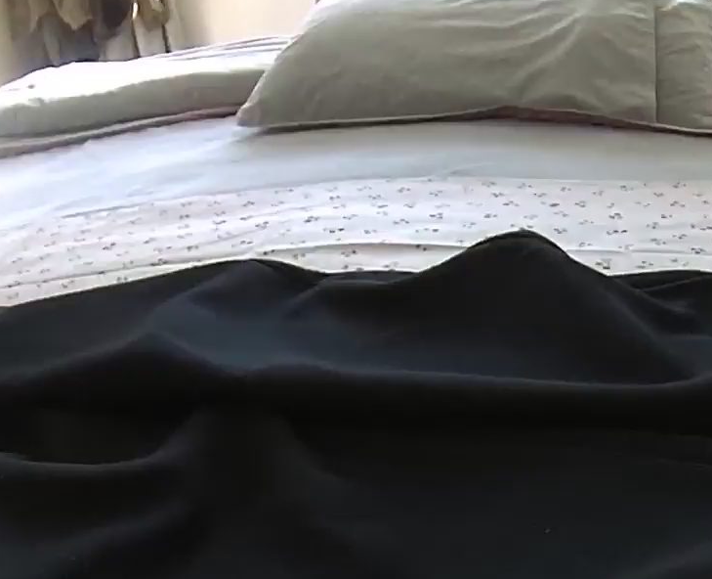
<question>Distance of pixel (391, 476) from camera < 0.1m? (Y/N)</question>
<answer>N</answer>
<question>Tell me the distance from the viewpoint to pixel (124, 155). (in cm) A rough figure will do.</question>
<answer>108cm</answer>
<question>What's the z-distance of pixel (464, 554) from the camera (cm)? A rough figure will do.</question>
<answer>27cm</answer>
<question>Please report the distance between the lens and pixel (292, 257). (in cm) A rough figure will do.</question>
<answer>58cm</answer>
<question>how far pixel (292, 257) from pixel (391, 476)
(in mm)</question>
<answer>294mm</answer>
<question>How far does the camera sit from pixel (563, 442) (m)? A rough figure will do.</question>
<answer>0.31m</answer>
